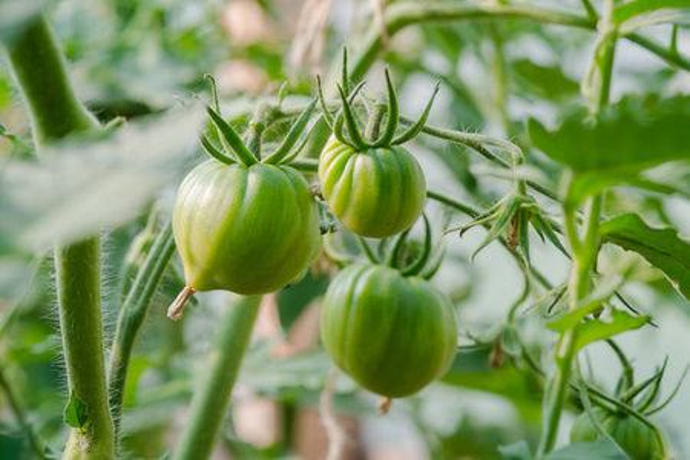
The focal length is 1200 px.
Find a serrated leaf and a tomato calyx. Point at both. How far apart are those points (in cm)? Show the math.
Serrated leaf: pixel (607, 327), depth ≈ 38.1 cm
Tomato calyx: pixel (512, 224), depth ≈ 39.6 cm
Difference across the image ≈ 4.3 cm
Depth difference = 39.6 − 38.1 = 1.5 cm
Distance = √(difference across the image² + depth difference²) = √(4.3² + 1.5²) = 4.6 cm
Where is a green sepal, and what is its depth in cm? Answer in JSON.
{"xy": [391, 115], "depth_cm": 39.0}
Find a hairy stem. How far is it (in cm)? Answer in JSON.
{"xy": [135, 316], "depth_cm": 43.2}
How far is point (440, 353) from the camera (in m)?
0.468
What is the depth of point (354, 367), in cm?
47.3
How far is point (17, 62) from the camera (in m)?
0.384
